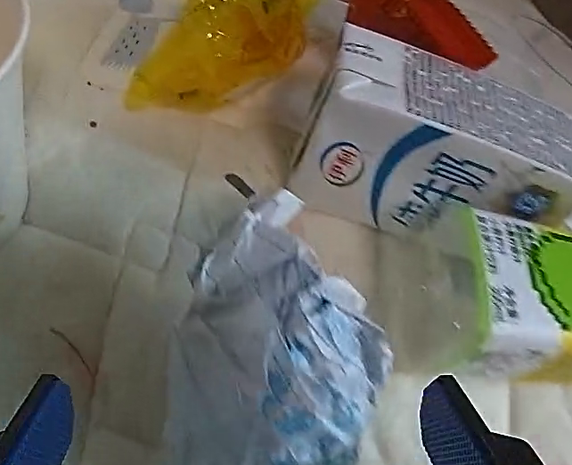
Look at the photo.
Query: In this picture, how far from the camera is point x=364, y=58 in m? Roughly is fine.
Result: 0.18 m
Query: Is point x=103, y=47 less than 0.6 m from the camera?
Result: yep
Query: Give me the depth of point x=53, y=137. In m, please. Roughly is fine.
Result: 0.21 m
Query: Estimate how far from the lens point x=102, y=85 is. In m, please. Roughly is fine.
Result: 0.23 m
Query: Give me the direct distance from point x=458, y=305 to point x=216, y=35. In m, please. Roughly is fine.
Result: 0.13 m
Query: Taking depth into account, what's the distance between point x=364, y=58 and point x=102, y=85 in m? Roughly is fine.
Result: 0.12 m
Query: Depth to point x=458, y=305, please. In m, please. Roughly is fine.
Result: 0.17 m
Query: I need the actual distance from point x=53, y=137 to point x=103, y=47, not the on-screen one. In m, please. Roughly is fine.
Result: 0.06 m
